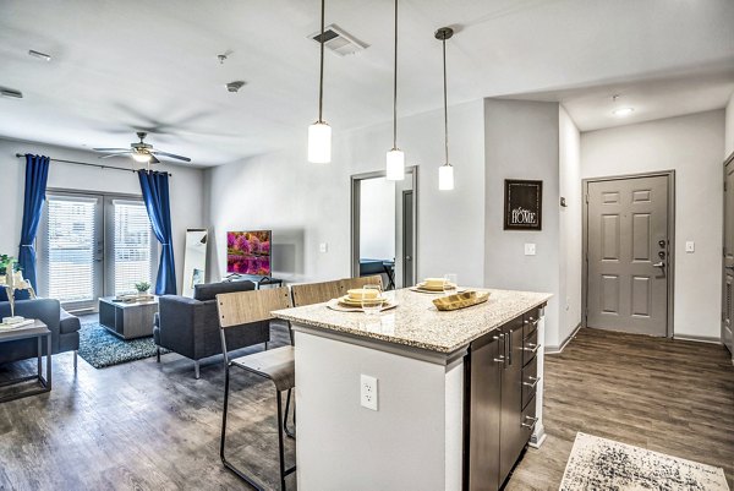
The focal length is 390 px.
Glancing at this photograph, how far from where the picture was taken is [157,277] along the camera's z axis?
7.13 m

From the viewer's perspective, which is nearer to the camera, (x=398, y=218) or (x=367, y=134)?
(x=367, y=134)

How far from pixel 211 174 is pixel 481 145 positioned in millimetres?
5536

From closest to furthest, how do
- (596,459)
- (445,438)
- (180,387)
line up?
(445,438) → (596,459) → (180,387)

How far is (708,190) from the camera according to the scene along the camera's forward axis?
175 inches

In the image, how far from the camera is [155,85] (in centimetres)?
362

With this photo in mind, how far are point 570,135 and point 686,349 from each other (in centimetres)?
268

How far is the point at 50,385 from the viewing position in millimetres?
3217

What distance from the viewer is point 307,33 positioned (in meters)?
2.72

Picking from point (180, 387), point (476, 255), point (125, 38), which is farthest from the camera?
point (476, 255)

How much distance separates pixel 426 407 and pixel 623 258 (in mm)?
4785

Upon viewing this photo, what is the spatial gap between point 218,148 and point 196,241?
2.05 meters

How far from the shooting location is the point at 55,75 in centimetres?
341

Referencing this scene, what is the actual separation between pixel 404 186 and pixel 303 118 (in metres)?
2.18

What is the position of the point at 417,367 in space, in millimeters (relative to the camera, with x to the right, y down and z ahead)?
(180, 434, 1392)

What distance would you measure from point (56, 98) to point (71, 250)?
311 centimetres

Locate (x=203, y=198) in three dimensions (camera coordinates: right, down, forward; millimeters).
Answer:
(-3223, -917, 7738)

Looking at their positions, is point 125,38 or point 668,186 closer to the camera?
point 125,38

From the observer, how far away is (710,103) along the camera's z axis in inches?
163

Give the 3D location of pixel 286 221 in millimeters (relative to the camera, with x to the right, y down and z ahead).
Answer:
(-1241, -379, 6074)

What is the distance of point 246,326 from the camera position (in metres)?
3.94

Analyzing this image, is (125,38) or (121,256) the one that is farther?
(121,256)

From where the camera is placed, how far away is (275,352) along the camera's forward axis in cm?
235
